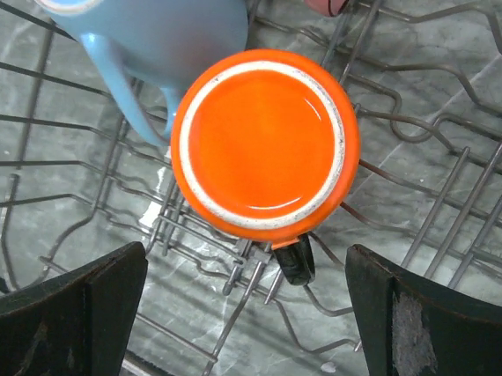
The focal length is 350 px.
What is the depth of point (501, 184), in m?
0.208
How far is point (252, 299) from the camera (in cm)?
26.2
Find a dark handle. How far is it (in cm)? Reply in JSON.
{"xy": [296, 261], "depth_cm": 16.9}
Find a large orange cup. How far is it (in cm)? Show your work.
Pixel: (263, 143)
Opposite edges: (235, 235), (295, 54)
Size in the image = √((295 − 235)² + (235 − 54)²) = 191 px
True size ≈ 8.0 cm
Depth = focal length × true size / size in the image = 350 × 8.0 / 191 = 14.7 cm
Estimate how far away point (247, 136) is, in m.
0.148
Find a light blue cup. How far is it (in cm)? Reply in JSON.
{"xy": [159, 35], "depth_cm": 16.2}
